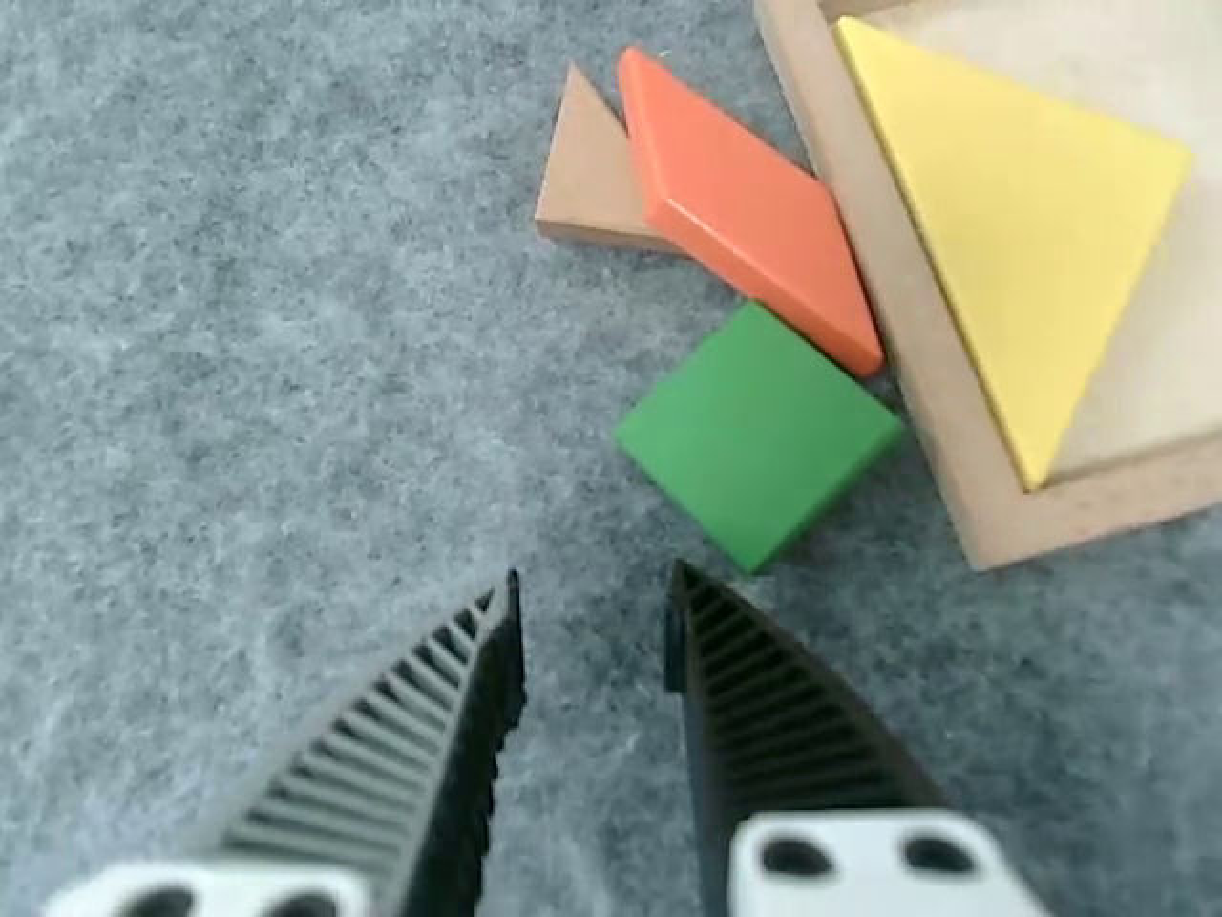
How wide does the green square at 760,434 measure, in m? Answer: I'd estimate 0.033 m.
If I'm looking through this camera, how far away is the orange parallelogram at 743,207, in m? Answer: Looks like 0.146 m.
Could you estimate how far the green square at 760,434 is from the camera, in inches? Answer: I'd say 5.3 in.
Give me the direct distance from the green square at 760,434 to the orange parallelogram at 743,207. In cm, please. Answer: Roughly 4.0 cm in a straight line.
